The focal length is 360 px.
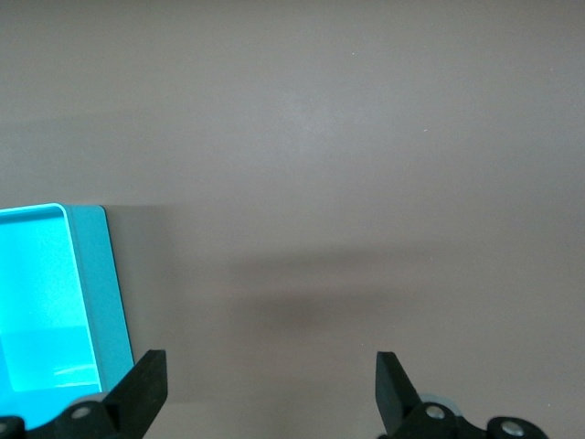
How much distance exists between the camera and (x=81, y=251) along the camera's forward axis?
483mm

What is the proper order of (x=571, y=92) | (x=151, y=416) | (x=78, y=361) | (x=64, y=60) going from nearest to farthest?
1. (x=151, y=416)
2. (x=571, y=92)
3. (x=64, y=60)
4. (x=78, y=361)

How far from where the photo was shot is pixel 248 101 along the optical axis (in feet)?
1.73

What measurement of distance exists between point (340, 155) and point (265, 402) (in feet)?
1.39

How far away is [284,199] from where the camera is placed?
54.3 centimetres

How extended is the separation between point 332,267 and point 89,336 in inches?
14.06

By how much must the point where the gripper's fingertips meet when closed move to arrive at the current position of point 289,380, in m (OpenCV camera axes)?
(0.000, 0.196, 0.418)

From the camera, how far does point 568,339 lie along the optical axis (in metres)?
0.55

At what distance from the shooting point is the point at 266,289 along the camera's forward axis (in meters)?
0.56

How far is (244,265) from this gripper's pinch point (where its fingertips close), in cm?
40.2

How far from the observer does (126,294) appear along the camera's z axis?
57.8 cm

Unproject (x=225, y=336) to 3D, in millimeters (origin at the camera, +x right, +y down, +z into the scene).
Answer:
(-114, 184, 578)

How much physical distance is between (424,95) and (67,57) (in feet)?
1.77

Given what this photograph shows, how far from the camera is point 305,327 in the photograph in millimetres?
569

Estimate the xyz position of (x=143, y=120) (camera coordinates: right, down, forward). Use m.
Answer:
(-0.232, -0.158, 0.539)

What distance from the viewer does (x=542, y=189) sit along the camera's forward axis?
1.707 ft

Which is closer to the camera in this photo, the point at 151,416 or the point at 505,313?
the point at 151,416

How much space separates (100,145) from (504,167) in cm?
61.5

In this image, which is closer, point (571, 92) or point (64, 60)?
point (571, 92)

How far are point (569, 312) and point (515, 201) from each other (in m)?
0.20

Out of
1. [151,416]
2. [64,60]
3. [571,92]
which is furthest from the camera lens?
[64,60]

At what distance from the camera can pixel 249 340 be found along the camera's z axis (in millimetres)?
577

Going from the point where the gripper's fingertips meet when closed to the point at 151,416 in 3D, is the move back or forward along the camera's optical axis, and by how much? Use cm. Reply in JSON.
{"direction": "back", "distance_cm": 3.1}

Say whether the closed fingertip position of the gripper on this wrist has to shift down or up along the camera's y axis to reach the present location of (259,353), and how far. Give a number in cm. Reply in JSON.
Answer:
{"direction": "down", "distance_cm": 15.0}

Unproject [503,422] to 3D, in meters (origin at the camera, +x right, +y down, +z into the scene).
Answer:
(0.058, 0.055, 0.097)

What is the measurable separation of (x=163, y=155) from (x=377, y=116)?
1.083 feet

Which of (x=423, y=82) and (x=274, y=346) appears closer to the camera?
(x=423, y=82)
